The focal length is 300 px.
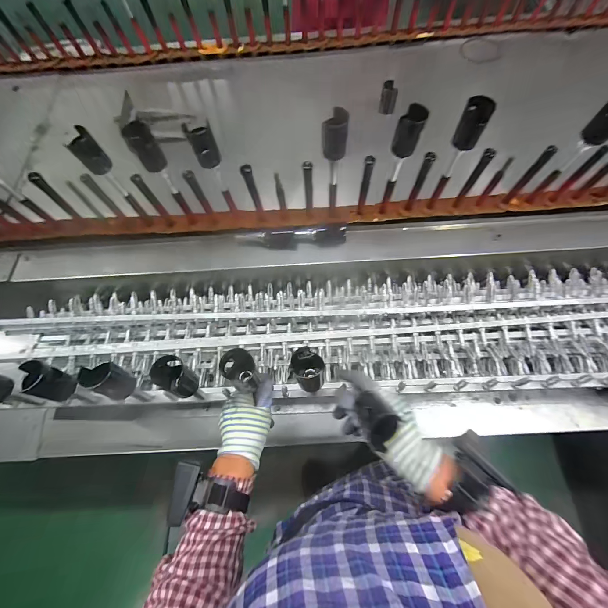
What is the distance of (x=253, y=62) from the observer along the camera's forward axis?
0.94 m

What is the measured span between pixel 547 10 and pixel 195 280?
3.983 ft

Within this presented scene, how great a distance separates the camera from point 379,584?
21.8 cm

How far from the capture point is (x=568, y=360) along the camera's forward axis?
63.2 cm

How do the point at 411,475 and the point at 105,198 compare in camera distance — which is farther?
the point at 105,198

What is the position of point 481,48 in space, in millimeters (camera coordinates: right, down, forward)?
(490, -703, 822)

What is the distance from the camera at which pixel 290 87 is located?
0.97 meters

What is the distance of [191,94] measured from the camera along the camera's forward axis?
1.00m

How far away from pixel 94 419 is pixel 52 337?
221 millimetres

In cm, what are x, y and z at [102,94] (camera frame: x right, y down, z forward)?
(-69.0, -71.8, 102.0)

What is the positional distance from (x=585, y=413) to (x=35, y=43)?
1.75 m

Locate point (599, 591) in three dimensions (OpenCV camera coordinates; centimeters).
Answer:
(25.4, 24.7, 25.6)

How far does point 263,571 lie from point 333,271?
1.877 ft

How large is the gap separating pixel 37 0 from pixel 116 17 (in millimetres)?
179

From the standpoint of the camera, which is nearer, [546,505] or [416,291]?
[416,291]

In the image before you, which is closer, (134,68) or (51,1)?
(51,1)

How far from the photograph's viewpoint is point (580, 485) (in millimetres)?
1139

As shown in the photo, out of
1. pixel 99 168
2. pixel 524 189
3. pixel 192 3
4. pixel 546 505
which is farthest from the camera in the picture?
pixel 546 505

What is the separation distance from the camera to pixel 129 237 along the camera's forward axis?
0.72m

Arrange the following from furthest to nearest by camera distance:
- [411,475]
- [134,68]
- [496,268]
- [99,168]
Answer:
[134,68], [496,268], [99,168], [411,475]

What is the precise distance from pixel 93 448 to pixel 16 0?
3.864 ft

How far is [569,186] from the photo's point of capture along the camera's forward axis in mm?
602

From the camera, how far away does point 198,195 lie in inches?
23.32
